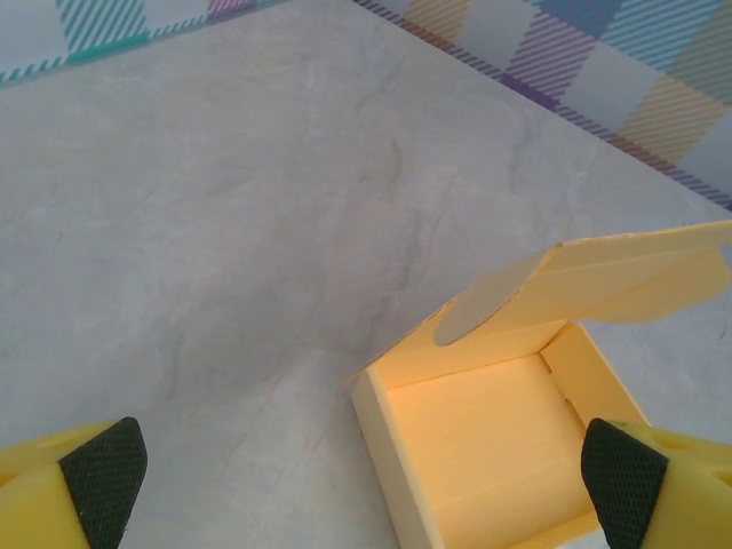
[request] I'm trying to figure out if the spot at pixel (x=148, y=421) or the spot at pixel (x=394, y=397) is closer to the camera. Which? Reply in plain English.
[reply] Pretty sure it's the spot at pixel (x=148, y=421).
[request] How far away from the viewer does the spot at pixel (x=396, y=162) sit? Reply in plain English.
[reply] Maybe 16.5 inches.
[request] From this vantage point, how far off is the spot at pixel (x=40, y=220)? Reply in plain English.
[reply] 11.1 inches.
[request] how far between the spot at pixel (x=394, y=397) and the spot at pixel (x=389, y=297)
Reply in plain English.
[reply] ~2.9 inches
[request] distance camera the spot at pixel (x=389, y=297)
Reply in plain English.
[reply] Maybe 12.5 inches.
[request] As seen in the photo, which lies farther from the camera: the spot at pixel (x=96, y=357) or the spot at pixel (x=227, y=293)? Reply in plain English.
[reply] My answer is the spot at pixel (x=227, y=293).
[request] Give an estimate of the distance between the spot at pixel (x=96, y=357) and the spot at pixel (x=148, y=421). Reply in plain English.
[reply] They're about 1.9 inches apart.
